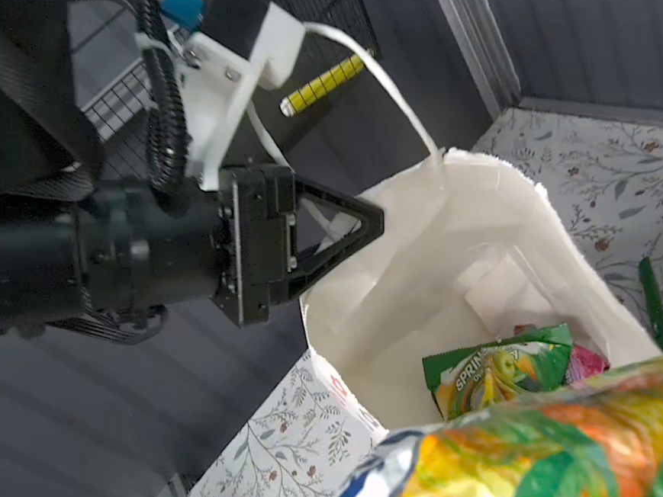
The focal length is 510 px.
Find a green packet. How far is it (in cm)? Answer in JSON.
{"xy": [499, 366], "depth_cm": 40.6}
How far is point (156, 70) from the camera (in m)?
0.221
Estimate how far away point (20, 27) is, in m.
0.171
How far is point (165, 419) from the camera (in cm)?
66.9
